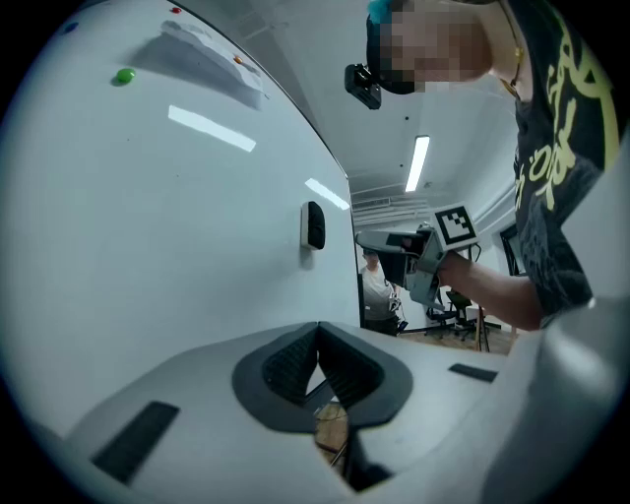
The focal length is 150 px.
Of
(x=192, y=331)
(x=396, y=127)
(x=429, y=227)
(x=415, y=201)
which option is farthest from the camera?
(x=415, y=201)

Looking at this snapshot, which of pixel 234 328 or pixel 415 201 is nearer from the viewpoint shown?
pixel 234 328

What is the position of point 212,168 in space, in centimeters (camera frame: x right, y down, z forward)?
(-14.8, -11.7, 16.9)

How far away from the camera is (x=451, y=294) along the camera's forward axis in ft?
6.656

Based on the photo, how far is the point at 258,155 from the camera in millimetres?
250

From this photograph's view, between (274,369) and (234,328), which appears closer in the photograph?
(274,369)

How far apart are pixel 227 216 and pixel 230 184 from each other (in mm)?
53

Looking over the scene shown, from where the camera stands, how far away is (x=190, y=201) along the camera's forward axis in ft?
0.468

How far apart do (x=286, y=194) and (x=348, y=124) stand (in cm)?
271.7

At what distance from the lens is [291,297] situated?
26.8 centimetres

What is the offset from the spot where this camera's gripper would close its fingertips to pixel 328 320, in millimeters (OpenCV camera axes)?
(23, 126, 252)

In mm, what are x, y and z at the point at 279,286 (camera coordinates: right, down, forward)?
(-64, 62, 247)

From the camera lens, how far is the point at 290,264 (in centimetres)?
28.4

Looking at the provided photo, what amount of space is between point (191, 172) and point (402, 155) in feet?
11.758

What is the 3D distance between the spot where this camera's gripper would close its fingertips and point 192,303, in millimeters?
144

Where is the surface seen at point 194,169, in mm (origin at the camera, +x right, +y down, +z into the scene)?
(-159, -107, 147)

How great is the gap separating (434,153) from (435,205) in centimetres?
144.9

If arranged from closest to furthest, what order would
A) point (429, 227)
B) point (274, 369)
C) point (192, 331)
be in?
point (274, 369) → point (192, 331) → point (429, 227)

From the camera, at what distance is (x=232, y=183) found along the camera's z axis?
0.198 metres

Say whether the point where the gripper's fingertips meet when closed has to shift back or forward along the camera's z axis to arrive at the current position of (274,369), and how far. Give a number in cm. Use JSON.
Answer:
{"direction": "back", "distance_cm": 5.1}

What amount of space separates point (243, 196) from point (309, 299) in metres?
0.239

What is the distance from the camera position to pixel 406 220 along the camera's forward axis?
3595 millimetres

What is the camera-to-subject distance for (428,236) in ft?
0.636

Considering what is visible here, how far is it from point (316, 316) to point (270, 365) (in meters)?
0.284

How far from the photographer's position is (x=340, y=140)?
2333 millimetres

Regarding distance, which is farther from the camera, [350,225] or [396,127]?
[396,127]

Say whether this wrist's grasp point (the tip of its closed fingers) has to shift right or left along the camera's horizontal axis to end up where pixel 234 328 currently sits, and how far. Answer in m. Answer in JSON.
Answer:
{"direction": "left", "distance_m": 0.113}
